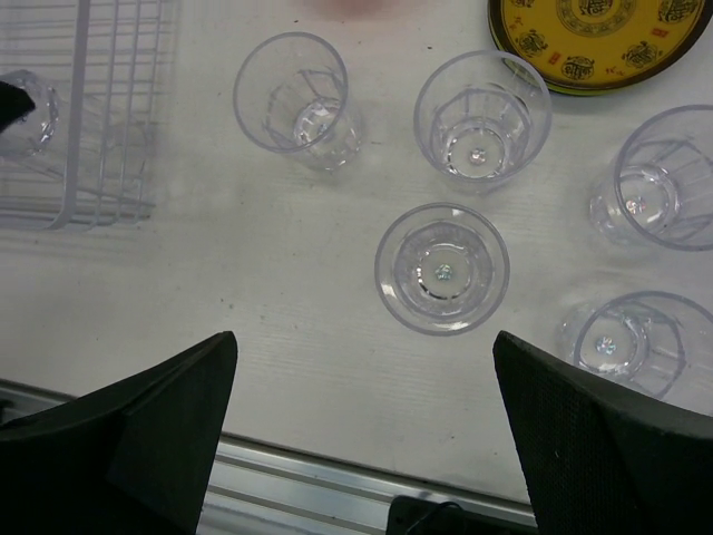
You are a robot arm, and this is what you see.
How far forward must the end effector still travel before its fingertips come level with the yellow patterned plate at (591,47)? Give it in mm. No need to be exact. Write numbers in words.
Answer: Two hundred fifty-five millimetres.
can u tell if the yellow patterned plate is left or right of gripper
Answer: Right.
